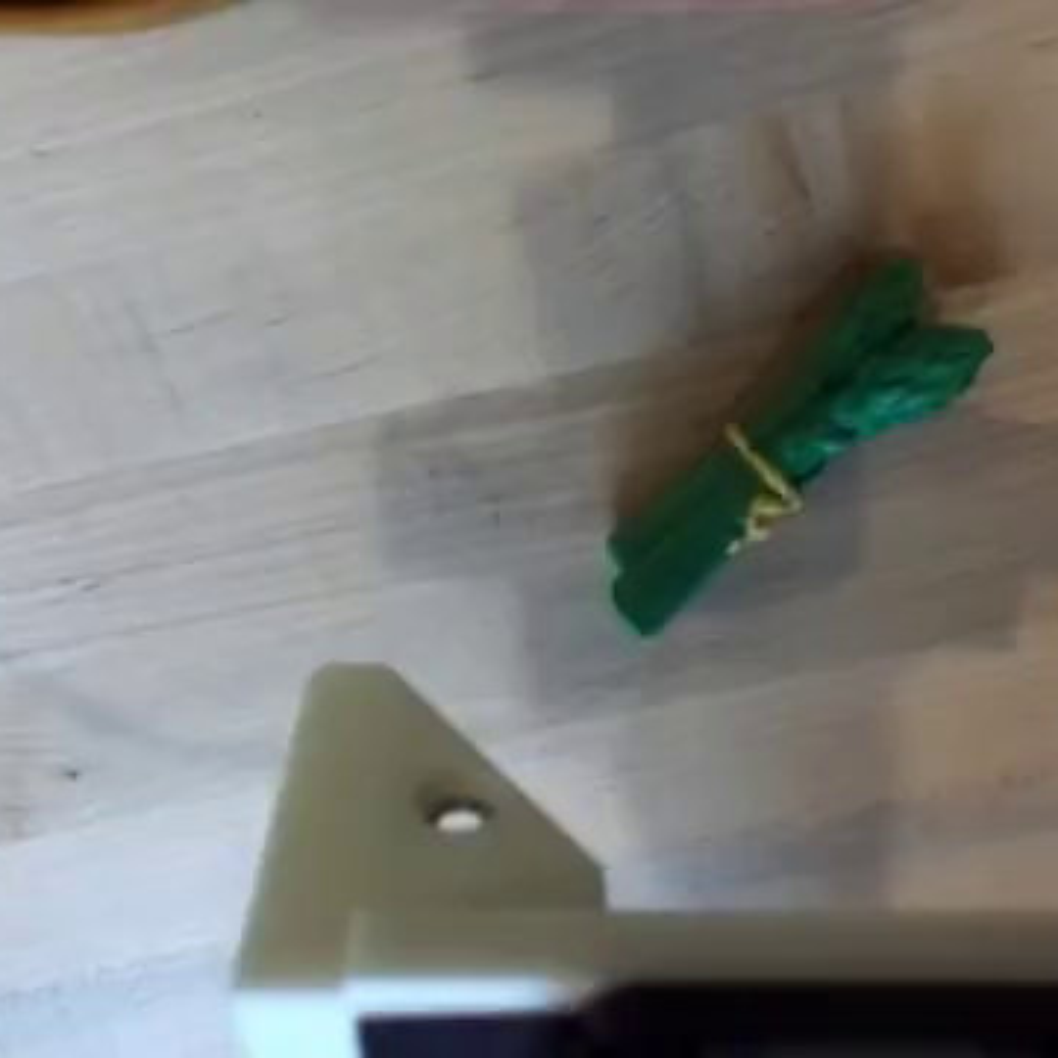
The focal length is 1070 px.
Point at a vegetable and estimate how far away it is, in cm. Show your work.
Position in the image: (794, 445)
Edges: (611, 602), (932, 321)
Span in pixels = sqrt((932 - 611)^2 + (602 - 321)^2) = 427 px
True span: about 9.1 cm
Distance from the camera = focal length * true span / span in pixels = 1070 * 9.1 / 427 = 22.8 cm
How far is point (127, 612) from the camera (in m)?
0.263
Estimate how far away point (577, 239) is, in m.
0.237
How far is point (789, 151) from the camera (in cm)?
23.3
